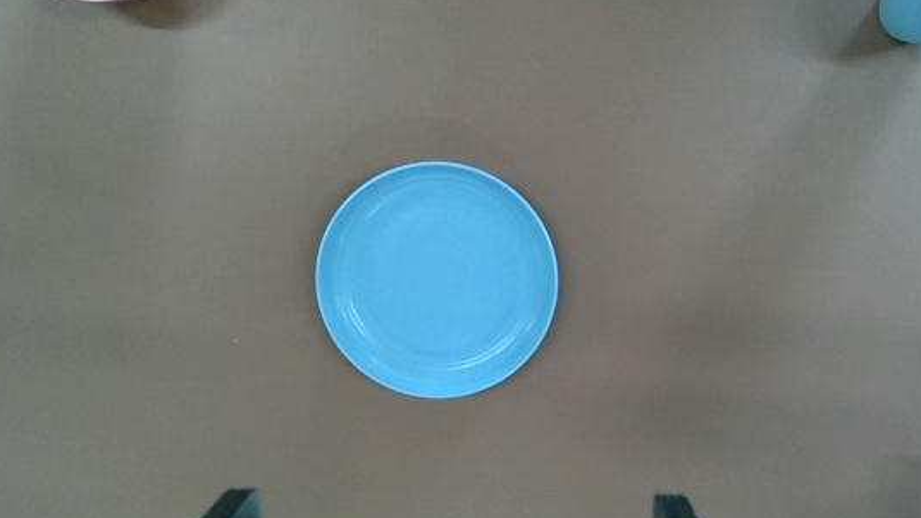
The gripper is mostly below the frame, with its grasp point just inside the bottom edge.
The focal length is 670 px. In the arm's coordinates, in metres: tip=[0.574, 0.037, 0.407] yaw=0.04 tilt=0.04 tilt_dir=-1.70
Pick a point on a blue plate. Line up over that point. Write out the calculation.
Blue plate: pixel (436, 269)
Going straight down, the gripper lands at: (492, 265)
Gap right in the picture ~ -0.048 m
Gap up in the picture ~ -0.003 m
Picture right, in the arm's axes = (cos(yaw), sin(yaw)) = (cos(0.04), sin(0.04)) = (0.999, 0.040)
Picture up, in the arm's axes = (-sin(yaw), cos(yaw)) = (-0.040, 0.999)
Move = gap right * picture right + gap up * picture up = -0.048 * (0.999, 0.040) + (-0.003) * (-0.040, 0.999) = (-0.048, -0.005) m
Target = tip + move = (0.574, 0.037) + (-0.048, -0.005) = (0.526, 0.032) m
Distance to move = sqrt((-0.048)**2 + (-0.005)**2) = 0.048 m
Lined up to begin with (within 0.02 m)? 0.048 >= 0.02, so no
